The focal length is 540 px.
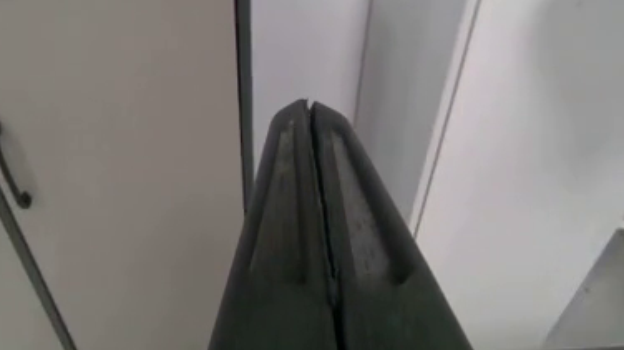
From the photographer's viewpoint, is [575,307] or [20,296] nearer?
[20,296]

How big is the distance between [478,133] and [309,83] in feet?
1.022

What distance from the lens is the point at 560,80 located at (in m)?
0.468

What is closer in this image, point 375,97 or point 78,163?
point 78,163

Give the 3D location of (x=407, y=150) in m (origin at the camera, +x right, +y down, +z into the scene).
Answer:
(0.096, -0.026, 0.567)

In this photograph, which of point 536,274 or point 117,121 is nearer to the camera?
point 117,121

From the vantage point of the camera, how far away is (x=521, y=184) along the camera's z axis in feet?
1.816

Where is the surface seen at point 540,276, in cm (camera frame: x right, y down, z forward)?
(27.0, 12.0, 67.9)

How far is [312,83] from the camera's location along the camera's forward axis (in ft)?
2.474

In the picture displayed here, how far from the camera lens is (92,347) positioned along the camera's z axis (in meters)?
0.698

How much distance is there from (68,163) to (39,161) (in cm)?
2.6

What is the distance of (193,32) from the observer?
40.1cm

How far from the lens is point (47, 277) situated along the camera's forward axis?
588 millimetres

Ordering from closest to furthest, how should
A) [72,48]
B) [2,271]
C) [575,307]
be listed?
[72,48]
[2,271]
[575,307]

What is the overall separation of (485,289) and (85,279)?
47.3 centimetres

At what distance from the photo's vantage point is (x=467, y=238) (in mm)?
608

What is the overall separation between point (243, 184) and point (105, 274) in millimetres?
205

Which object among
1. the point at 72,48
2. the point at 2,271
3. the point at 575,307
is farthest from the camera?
the point at 575,307

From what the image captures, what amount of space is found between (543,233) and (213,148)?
0.376 meters

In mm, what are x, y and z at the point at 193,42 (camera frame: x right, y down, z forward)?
(-92, -102, 407)

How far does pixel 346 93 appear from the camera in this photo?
2.543ft

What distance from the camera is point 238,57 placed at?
0.422 metres

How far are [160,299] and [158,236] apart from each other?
0.384ft
